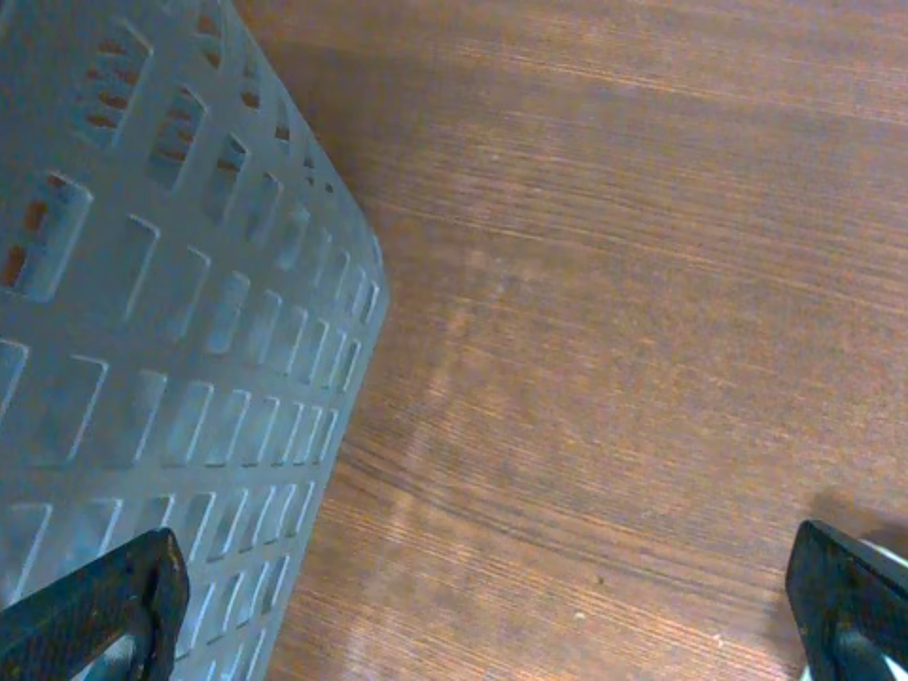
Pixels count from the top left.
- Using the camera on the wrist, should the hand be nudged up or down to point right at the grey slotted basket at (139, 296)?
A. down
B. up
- B
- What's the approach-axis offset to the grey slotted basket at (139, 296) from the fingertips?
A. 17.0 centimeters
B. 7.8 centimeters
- B
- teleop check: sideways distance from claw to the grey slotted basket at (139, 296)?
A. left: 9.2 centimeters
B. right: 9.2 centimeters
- A
